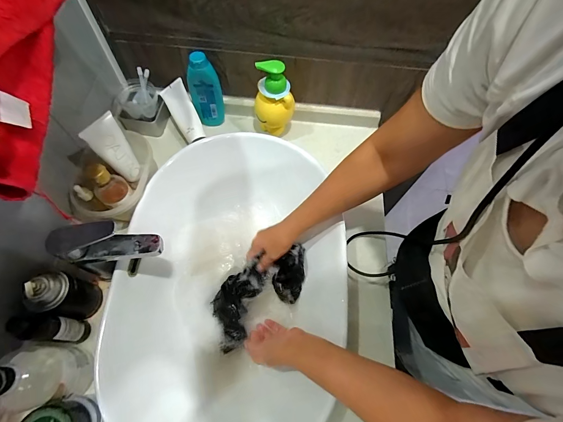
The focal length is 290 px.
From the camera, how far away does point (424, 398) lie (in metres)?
0.297

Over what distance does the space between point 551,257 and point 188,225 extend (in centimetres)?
56.5

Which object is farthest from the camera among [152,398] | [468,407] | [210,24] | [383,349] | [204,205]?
[204,205]

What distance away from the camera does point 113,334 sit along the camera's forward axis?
47.5 centimetres

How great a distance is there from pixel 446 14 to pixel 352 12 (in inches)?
5.88

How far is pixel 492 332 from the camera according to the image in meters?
0.238

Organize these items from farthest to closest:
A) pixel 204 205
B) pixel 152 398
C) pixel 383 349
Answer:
pixel 204 205 > pixel 383 349 > pixel 152 398

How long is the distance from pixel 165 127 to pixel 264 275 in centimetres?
40.9

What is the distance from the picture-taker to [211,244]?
2.064 ft

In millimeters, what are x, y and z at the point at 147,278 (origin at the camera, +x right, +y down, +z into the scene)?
(-257, 130, 535)

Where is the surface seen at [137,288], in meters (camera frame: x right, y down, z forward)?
(-0.271, 0.147, 0.525)

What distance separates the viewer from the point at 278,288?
22.43 inches

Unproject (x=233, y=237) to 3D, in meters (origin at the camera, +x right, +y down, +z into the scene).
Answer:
(-0.112, 0.061, 0.649)

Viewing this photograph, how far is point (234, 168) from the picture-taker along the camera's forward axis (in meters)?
0.633

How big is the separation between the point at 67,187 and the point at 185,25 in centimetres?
36.8

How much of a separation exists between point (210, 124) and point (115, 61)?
0.724 ft

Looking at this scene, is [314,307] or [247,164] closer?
[314,307]

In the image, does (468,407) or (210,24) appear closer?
(468,407)

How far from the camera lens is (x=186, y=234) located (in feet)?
2.000

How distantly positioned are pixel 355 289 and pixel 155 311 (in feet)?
1.231

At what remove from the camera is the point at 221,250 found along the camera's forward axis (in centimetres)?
62.9

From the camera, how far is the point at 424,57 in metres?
0.562

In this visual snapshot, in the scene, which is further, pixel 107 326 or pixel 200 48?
pixel 200 48
